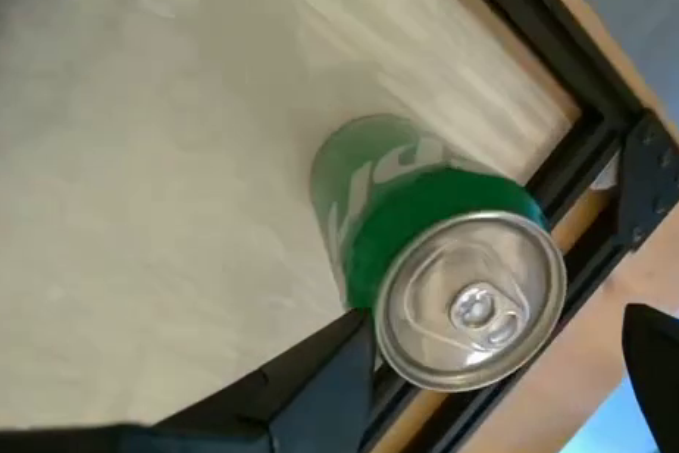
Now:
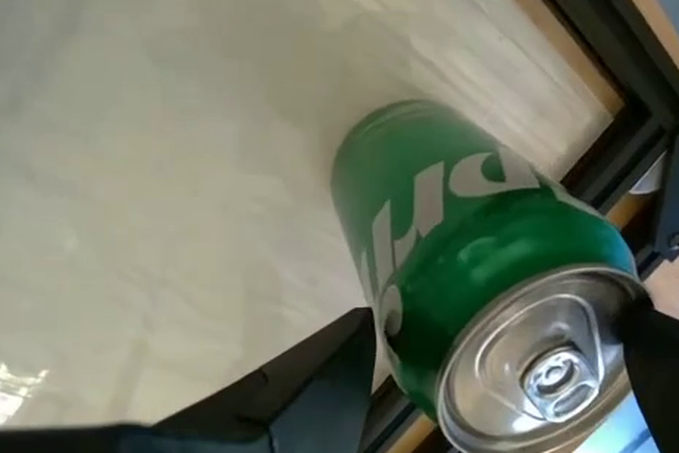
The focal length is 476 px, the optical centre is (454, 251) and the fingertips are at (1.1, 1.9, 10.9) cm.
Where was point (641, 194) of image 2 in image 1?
[601, 191]
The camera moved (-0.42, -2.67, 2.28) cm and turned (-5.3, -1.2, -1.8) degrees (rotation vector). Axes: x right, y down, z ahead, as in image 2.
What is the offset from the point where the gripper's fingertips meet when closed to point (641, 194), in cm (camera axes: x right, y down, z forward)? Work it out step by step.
Match in image 1: (601, 191)
Lens distortion: small
Without the rotation = (601, 191) rotated by (5.3, 1.2, 1.8) degrees = (617, 150)
Disparity in y = 150 − 194 = -44 px
Pixels from centre = 150 − 251 = -101 px
Depth = (focal length × move down − pixels from centre × move ahead) / disparity = (476 × (-2.67) − (-101) × 2.28) / (-44) = (-1270.92 − (-230.28)) / (-44) = -1040.64 / (-44) = 23.7 cm
Right of the camera = (x − centre x) × depth / focal length = (641 − 454) × 23.7 / 476 = 9.3 cm
Down from the camera = (y − centre y) × depth / focal length = (194 − 251) × 23.7 / 476 = -2.8 cm
Offset = (right, down, depth) − fingertips = (9.3, -2.8, 23.7) − (1.1, 1.9, 10.9) = (8.2, -4.7, 12.8) cm
Would closing now pinch that exact spot? no
